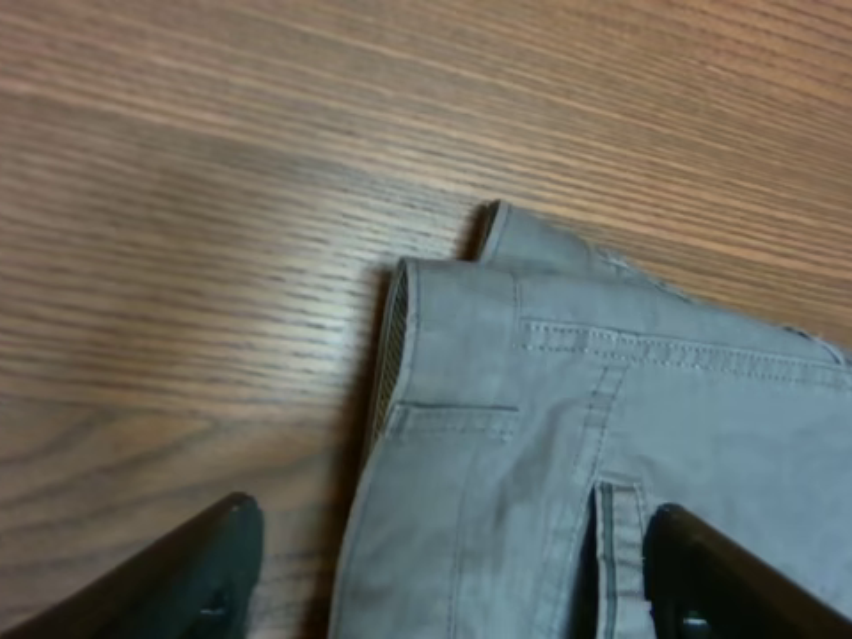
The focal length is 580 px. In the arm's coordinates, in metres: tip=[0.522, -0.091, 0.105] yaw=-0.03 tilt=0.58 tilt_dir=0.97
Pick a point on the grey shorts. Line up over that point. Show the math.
Grey shorts: at (588, 400)
Going straight down, the gripper lands at: (354, 431)
Error right in the picture ≈ 0.081 m
Error up in the picture ≈ 0.009 m
Picture right, in the arm's axes = (cos(yaw), sin(yaw)) = (cos(-0.03), sin(-0.03)) = (1.000, -0.030)
Picture up, in the arm's axes = (-sin(yaw), cos(yaw)) = (0.030, 1.000)
Move = error right · picture right + error up · picture up = 0.081 · (1.000, -0.030) + 0.009 · (0.030, 1.000) = (0.081, 0.007) m
Target = tip + move = (0.522, -0.091) + (0.081, 0.007) = (0.603, -0.084) m
Distance to move = √(0.081² + 0.007²) = 0.081 m
Lined up before moving (within 0.02 m)? 0.081 ≥ 0.02, so no
